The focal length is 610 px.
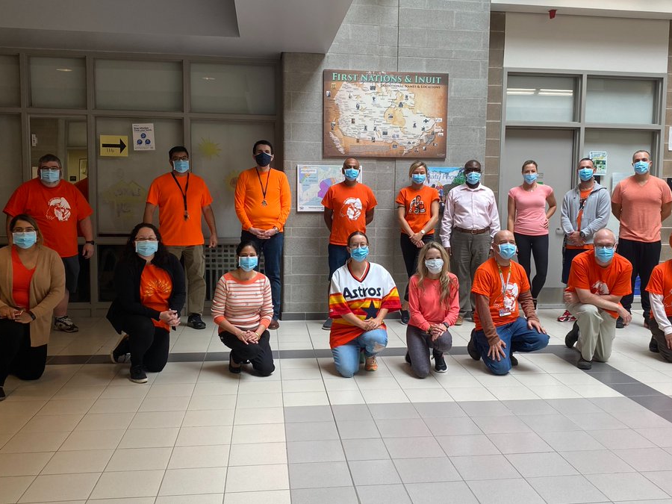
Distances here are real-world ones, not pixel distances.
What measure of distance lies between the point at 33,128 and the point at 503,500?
6.19 m

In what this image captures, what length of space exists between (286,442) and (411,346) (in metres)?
1.54

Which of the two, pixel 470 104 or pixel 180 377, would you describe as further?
pixel 470 104

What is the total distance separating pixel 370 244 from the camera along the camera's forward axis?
6697 mm

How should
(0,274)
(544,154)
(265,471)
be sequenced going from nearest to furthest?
(265,471) < (0,274) < (544,154)

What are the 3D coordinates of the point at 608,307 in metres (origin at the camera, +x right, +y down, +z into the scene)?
(2.19, 0.44, 4.77)

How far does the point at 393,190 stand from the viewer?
6722 mm

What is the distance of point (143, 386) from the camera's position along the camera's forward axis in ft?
14.4

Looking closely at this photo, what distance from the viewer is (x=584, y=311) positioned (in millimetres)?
4807

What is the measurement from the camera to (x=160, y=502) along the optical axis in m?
2.69

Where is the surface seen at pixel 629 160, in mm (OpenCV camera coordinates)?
(3687, -1146, 7484)

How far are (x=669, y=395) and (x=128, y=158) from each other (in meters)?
5.72

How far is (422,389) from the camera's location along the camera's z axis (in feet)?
14.0

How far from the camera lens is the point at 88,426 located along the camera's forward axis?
11.8 feet

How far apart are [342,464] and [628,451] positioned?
1.54 meters

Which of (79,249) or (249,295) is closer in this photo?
(249,295)

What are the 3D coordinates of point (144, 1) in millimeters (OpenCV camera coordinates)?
(-1859, -2441, 5977)

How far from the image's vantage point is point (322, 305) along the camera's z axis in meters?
6.78

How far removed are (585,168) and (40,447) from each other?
5.57 metres

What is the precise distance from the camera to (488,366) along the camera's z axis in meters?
4.64

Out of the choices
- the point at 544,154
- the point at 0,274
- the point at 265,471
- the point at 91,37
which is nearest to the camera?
the point at 265,471

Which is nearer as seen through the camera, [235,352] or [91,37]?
[235,352]

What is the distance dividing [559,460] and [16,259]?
12.3ft
